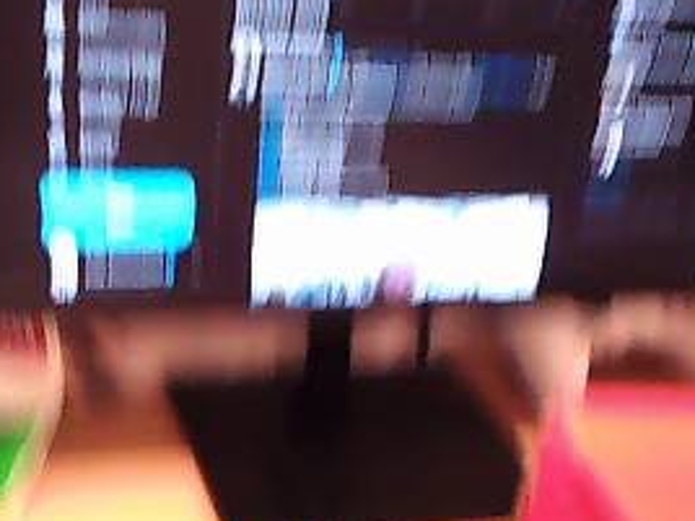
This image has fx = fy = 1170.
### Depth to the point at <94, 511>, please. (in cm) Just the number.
56.5

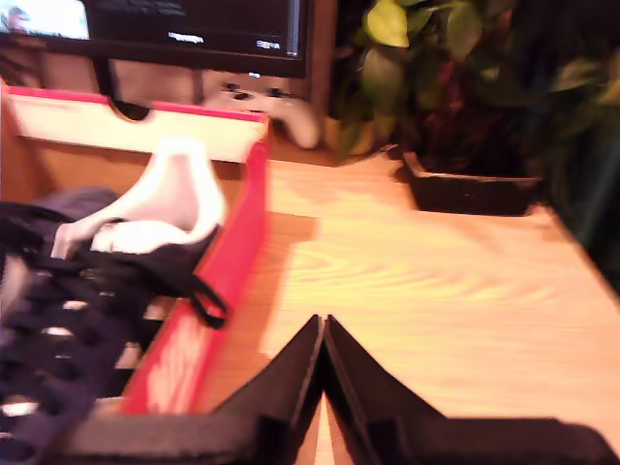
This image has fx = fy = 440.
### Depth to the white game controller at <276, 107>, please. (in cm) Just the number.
54.9

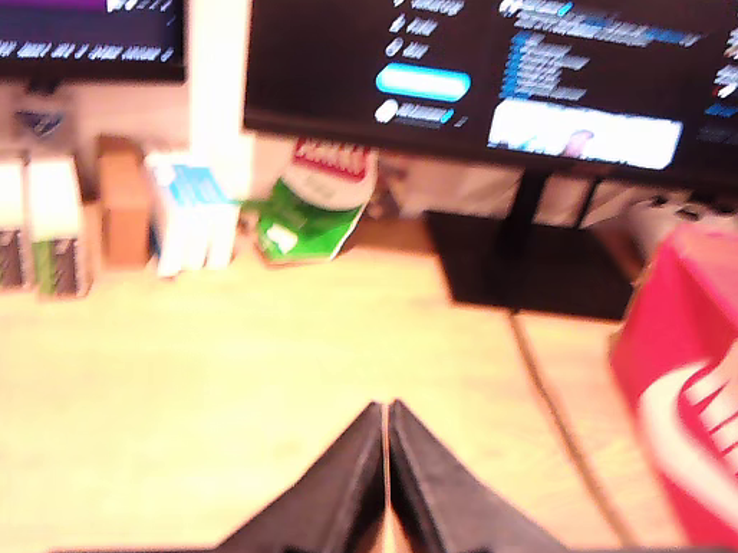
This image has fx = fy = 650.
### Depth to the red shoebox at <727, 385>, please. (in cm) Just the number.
34.2

